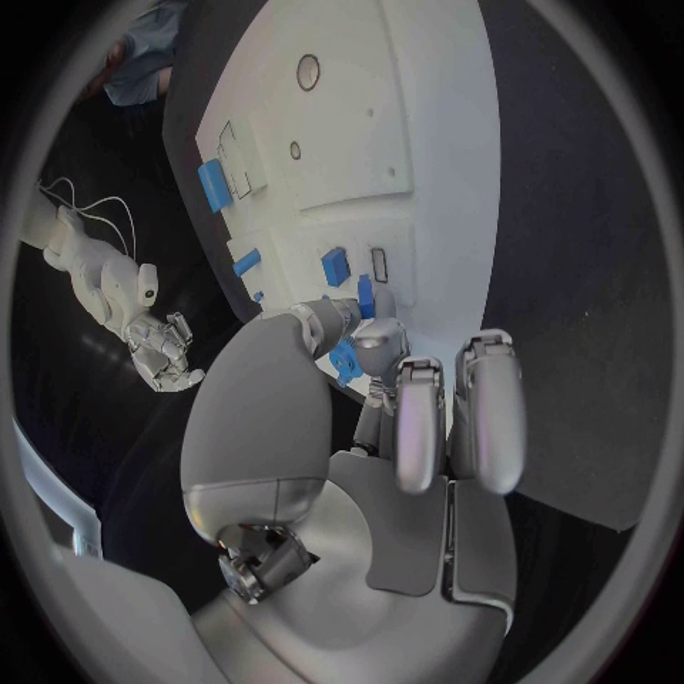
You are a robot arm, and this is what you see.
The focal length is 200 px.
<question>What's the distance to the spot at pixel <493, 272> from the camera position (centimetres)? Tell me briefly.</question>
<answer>The spot at pixel <493, 272> sits about 10.2 centimetres away.</answer>
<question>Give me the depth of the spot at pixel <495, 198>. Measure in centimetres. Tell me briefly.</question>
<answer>Approximately 7.8 centimetres.</answer>
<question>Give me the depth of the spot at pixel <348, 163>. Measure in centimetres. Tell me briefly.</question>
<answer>Close to 11.0 centimetres.</answer>
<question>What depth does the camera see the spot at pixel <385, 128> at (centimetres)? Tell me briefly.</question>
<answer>It's 8.6 centimetres away.</answer>
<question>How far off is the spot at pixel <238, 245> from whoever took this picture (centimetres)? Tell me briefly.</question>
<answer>27.7 centimetres or so.</answer>
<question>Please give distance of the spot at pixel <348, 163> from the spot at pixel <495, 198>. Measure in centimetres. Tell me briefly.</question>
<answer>Looks like 9.4 centimetres.</answer>
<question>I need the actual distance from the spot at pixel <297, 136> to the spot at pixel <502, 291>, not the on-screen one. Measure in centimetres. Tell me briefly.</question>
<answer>roughly 17.7 centimetres</answer>
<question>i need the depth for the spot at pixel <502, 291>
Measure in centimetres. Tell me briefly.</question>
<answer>Its depth is about 10.4 centimetres.</answer>
